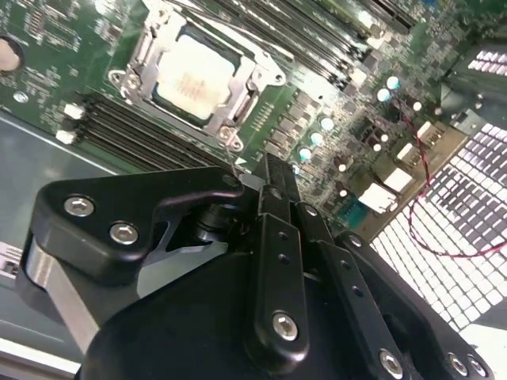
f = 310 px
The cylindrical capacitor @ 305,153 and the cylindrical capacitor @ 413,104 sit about 3.2 inches from each other.
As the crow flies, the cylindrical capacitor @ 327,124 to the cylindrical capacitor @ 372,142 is 1.5 inches.
